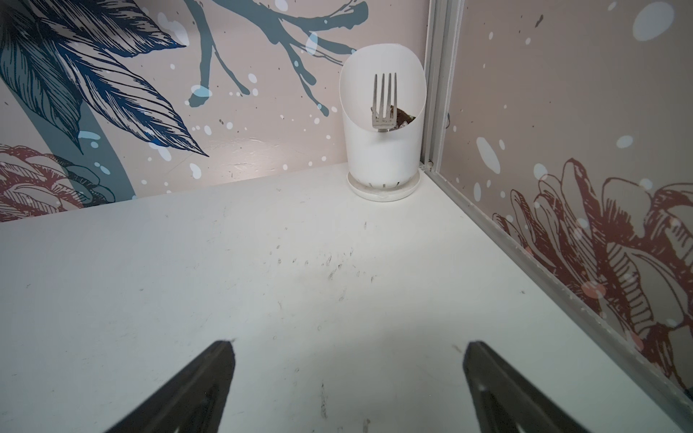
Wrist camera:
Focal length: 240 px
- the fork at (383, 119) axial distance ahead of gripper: 26.5 centimetres
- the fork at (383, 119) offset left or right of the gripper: 4.5 centimetres right
